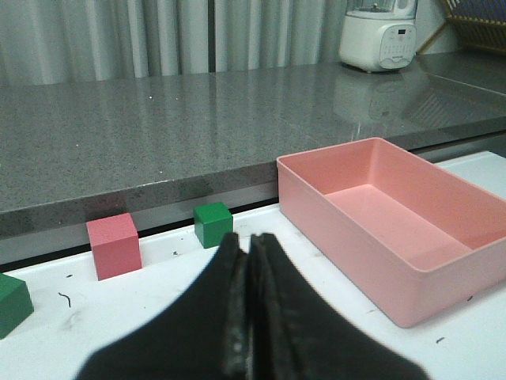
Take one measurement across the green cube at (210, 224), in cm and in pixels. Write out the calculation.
Actual size ~ 6.3 cm
Edge pixels: (195, 228), (233, 220)
Size in pixels = sqrt((233 - 195)**2 + (228 - 220)**2) = 39 px
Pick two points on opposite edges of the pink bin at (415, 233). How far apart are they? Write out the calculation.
Actual size ~ 31.8 cm
Edge pixels: (332, 146), (478, 290)
Size in pixels = sqrt((478 - 332)**2 + (290 - 146)**2) = 205 px
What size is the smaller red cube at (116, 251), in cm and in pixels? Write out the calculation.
Actual size ~ 8.2 cm
Edge pixels: (109, 216), (121, 273)
Size in pixels = sqrt((121 - 109)**2 + (273 - 216)**2) = 58 px
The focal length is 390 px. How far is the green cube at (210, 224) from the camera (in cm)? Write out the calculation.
Distance from the camera = focal length * actual size / size in pixels = 390 * 6.3 / 39 = 63.0 cm
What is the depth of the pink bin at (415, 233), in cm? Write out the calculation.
Distance from the camera = focal length * actual size / size in pixels = 390 * 31.8 / 205 = 60.5 cm
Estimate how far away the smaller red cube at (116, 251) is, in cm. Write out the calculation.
Distance from the camera = focal length * actual size / size in pixels = 390 * 8.2 / 58 = 55.1 cm
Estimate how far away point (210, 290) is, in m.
0.08
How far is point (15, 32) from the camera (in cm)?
96.4
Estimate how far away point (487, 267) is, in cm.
50.3
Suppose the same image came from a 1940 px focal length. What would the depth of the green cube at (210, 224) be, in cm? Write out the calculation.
Distance from the camera = focal length * actual size / size in pixels = 1940 * 6.3 / 39 = 313.4 cm
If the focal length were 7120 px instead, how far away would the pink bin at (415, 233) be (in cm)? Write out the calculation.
Distance from the camera = focal length * actual size / size in pixels = 7120 * 31.8 / 205 = 1104.5 cm
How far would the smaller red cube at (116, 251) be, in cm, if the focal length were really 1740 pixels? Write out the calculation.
Distance from the camera = focal length * actual size / size in pixels = 1740 * 8.2 / 58 = 246.0 cm
